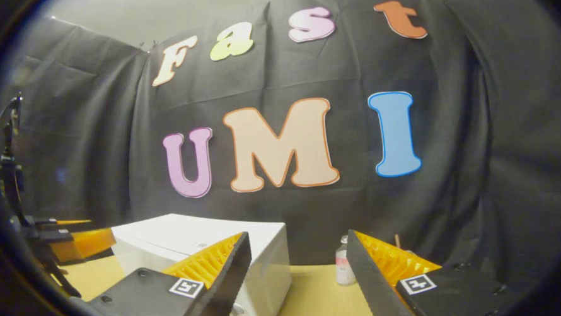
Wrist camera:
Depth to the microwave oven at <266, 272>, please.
333 millimetres.

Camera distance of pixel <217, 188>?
699 millimetres.

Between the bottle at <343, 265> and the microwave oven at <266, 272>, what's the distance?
241 millimetres.

